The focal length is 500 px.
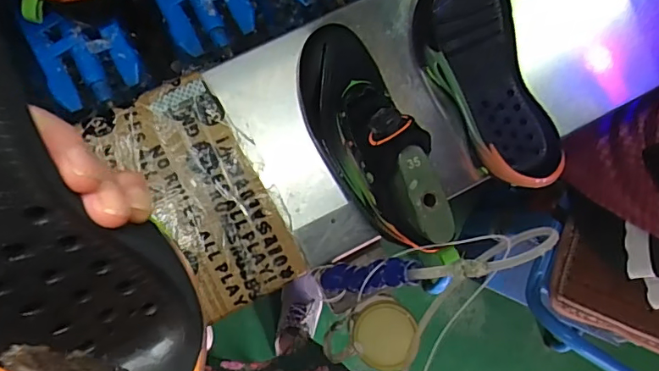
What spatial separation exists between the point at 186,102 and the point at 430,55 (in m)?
0.26

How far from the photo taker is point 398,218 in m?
0.45

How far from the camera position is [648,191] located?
2.060 ft

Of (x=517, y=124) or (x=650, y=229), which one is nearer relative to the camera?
(x=517, y=124)

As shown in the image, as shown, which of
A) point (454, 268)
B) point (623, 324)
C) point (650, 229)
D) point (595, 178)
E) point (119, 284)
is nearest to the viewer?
point (119, 284)

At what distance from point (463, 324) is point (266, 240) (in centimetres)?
91.8

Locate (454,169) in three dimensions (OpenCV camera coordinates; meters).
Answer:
(0.140, -0.018, 0.559)

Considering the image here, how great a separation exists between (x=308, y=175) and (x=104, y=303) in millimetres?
526

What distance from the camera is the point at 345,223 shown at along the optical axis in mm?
531

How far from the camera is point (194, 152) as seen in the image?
51.9 cm

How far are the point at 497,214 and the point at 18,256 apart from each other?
1095mm

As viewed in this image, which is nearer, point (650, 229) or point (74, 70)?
point (74, 70)

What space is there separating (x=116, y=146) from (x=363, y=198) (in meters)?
0.26

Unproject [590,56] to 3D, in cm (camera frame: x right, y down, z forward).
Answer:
(54.1, -26.8, 103.7)

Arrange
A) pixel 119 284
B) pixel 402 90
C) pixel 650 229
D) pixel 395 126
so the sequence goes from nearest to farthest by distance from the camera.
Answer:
pixel 119 284, pixel 395 126, pixel 402 90, pixel 650 229

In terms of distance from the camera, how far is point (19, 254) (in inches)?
6.85

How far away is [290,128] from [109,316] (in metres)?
0.53

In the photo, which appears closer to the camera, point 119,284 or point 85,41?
point 119,284

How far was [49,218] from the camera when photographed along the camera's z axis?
0.17 metres

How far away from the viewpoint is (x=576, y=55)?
3.472 ft

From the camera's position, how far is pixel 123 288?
204 millimetres

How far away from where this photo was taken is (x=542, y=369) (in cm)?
133.3

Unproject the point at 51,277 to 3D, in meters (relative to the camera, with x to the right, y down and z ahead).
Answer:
(-0.104, 0.034, 0.186)
